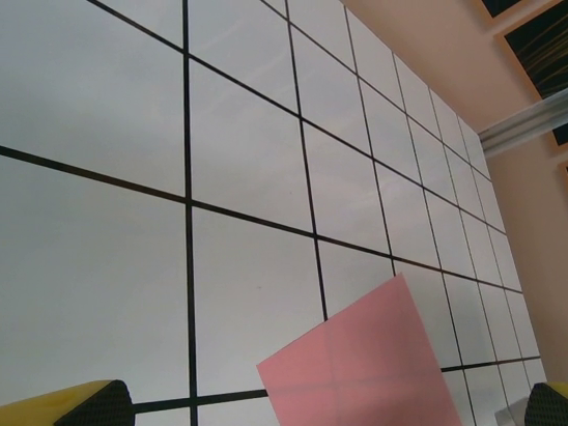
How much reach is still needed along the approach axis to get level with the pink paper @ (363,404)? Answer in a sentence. The gripper's remaining advance to be level with the pink paper @ (363,404) is 13.1 centimeters.
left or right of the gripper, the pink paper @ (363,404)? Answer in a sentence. With the gripper as reference, the pink paper @ (363,404) sits to the right.
